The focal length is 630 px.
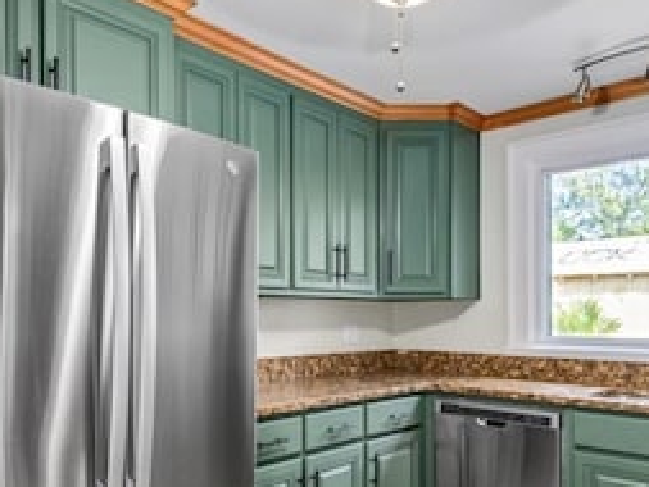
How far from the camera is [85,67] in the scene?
202 centimetres

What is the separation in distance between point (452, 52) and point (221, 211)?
155 cm

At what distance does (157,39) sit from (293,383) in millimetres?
1732

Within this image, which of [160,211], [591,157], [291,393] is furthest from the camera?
[591,157]

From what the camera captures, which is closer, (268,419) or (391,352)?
(268,419)

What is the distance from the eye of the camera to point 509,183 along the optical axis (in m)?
3.66

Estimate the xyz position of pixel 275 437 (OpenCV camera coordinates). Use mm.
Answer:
(-189, 740, 2272)

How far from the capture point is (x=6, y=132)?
1338 mm

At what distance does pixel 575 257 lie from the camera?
3.47 metres

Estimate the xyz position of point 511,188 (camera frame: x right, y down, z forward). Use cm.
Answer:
(104, -28, 365)

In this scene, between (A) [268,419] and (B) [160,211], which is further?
(A) [268,419]

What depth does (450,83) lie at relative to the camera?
3.26 metres

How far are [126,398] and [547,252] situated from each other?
2.73 meters

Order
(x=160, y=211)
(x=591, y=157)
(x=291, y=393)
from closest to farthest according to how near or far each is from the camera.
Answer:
(x=160, y=211) < (x=291, y=393) < (x=591, y=157)

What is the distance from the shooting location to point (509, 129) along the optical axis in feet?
12.2

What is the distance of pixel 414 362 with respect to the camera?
3.87m

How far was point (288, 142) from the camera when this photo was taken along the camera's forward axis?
3.00 metres

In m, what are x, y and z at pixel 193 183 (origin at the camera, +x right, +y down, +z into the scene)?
(-0.35, -0.15, 1.69)

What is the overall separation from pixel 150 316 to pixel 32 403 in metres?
0.34

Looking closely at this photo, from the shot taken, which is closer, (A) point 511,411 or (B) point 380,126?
(A) point 511,411

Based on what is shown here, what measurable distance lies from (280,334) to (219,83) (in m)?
1.27

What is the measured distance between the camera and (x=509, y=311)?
3.55 metres

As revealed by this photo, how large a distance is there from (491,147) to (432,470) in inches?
74.0
